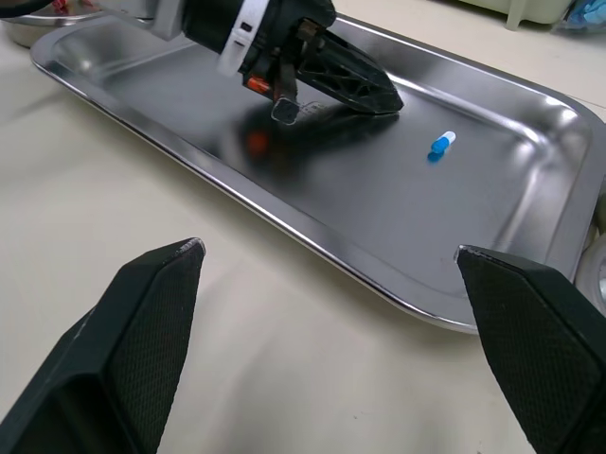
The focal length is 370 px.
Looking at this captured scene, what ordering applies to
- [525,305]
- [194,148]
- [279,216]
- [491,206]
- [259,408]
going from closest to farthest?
[525,305] → [259,408] → [279,216] → [194,148] → [491,206]

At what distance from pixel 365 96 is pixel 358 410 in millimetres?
177

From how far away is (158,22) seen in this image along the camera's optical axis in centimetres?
17.8

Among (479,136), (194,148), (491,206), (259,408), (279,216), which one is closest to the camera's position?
(259,408)

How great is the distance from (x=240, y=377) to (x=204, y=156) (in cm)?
9.5

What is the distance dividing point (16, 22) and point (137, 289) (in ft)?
0.989

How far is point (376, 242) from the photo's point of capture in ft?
0.561

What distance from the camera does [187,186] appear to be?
179mm

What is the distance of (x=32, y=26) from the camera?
258mm

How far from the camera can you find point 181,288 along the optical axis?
0.082 m

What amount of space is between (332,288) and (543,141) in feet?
0.606

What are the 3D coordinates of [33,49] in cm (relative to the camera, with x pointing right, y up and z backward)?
(-16.0, 10.7, -21.7)

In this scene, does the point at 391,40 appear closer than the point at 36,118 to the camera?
No

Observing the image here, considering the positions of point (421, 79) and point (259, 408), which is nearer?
point (259, 408)

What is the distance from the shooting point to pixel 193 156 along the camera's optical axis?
0.165 metres

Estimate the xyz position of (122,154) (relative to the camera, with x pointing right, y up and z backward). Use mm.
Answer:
(-93, 39, -189)

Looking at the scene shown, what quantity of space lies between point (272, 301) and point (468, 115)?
0.660 ft

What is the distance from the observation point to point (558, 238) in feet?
0.508

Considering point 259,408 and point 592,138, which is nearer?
point 259,408

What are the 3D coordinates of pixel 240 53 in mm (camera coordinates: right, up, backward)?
(-31, 89, -185)

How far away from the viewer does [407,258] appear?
0.546 feet

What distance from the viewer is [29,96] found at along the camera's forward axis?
21.7cm
